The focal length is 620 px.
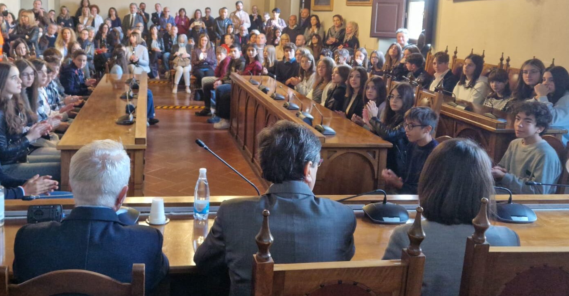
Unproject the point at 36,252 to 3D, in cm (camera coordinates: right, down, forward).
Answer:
(-67, 28, 161)

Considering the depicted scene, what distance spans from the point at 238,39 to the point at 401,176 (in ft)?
33.0

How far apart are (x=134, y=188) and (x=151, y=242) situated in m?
2.11

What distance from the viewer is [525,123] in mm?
3513

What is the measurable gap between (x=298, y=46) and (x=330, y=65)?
6352mm

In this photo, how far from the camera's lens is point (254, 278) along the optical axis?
134 cm

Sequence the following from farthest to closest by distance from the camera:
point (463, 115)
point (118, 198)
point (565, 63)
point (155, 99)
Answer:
point (155, 99) → point (565, 63) → point (463, 115) → point (118, 198)

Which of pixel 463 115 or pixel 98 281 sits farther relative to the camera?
pixel 463 115

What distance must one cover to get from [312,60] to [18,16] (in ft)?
23.5

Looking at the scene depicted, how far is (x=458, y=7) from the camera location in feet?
27.8

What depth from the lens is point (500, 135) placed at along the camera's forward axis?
468cm

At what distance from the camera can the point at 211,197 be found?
2.55 meters

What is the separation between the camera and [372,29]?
11.2 metres

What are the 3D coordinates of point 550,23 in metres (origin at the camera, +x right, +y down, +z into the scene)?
(2.74, -1.28, 6.59)

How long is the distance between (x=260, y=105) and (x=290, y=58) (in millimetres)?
2838

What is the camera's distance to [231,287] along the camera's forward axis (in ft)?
5.97

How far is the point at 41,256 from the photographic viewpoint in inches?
63.3

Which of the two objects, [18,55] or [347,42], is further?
[347,42]

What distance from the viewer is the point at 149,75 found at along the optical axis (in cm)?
1302

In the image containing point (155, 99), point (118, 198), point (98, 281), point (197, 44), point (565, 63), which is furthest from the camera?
point (197, 44)

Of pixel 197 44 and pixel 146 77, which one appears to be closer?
pixel 146 77

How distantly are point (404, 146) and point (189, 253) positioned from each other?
8.79ft

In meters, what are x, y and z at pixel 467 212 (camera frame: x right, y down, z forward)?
(0.53, 0.19, 1.83)
